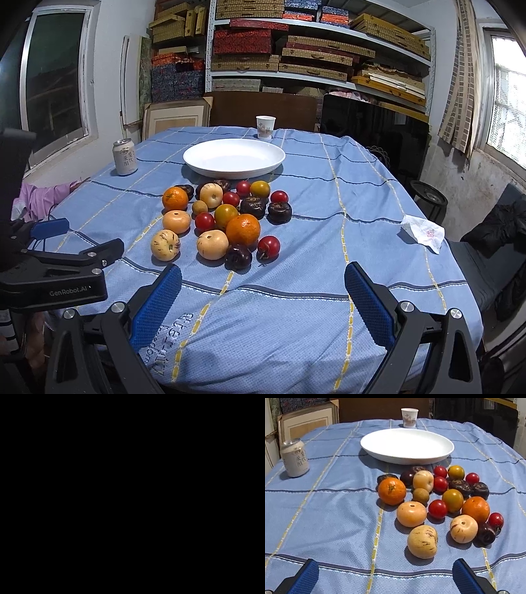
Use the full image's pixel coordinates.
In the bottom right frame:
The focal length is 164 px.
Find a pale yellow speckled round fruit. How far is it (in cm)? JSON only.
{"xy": [422, 541], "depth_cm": 18.2}
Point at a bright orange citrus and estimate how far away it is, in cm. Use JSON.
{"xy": [392, 491], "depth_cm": 25.2}
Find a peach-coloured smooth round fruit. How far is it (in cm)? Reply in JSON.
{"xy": [411, 514], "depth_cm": 22.4}
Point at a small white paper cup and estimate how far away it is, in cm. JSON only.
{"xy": [409, 417], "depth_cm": 58.6}
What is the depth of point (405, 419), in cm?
60.1
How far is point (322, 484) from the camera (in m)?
0.33
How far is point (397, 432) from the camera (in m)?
0.50
